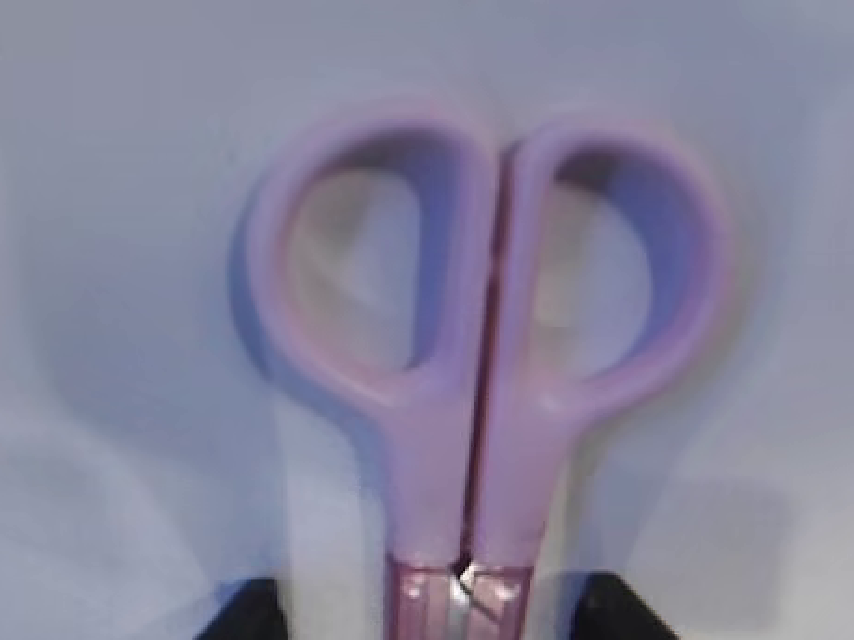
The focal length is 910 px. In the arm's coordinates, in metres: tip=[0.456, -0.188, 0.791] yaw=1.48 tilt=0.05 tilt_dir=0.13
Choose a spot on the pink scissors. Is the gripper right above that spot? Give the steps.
Pink scissors: pixel (467, 484)
Spot straight below the gripper: (424, 603)
Error right in the picture ≈ 0.005 m
Error up in the picture ≈ 0.020 m
Picture right, in the arm's axes = (cos(yaw), sin(yaw)) = (cos(1.48), sin(1.48)) = (0.091, 0.996)
Picture up, in the arm's axes = (-sin(yaw), cos(yaw)) = (-0.996, 0.091)
Move = error right · picture right + error up · picture up = 0.005 · (0.091, 0.996) + 0.020 · (-0.996, 0.091) = (-0.019, 0.007) m
Goal = tip + move = (0.456, -0.188) + (-0.019, 0.007) = (0.437, -0.181) m
Distance to move = √((-0.019)² + 0.007²) = 0.02025 m
Lined up (within 0.02 m)? 0.02025 ≥ 0.02, so no
